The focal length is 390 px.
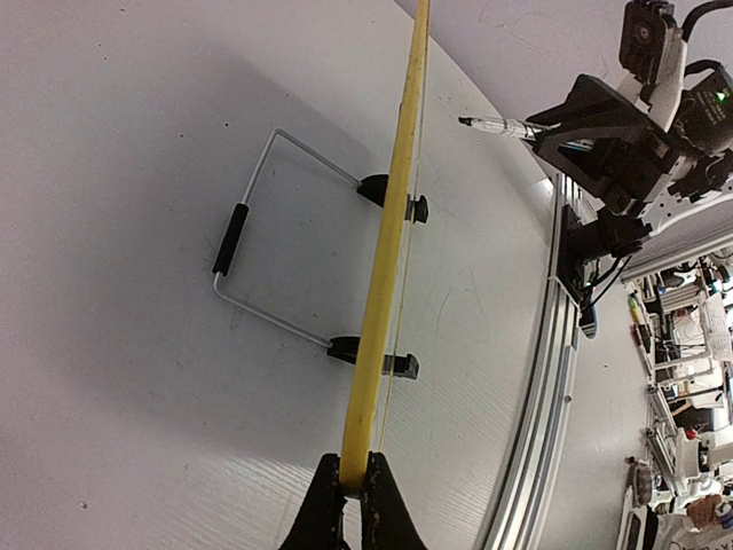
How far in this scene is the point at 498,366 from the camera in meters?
0.404

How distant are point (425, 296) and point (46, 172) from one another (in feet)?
1.102

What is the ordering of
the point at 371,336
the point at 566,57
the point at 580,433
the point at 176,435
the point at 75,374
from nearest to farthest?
the point at 371,336
the point at 75,374
the point at 176,435
the point at 580,433
the point at 566,57

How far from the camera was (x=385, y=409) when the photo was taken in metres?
0.299

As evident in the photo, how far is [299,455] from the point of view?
9.73 inches

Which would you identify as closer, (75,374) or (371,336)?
(371,336)

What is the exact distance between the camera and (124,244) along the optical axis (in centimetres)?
22.4

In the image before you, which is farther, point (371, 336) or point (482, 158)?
point (482, 158)

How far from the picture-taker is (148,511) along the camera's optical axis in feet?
0.582

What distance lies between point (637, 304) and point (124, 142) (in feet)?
3.384

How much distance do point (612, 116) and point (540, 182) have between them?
490 mm

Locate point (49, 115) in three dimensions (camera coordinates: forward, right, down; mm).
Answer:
(211, -226, -113)

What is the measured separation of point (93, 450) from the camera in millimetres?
173

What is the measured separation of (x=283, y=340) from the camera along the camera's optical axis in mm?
270

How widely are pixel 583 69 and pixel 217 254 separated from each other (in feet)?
2.186

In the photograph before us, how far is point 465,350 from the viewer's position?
0.380 metres

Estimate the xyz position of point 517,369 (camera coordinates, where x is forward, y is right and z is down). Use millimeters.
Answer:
(423, 189, 119)
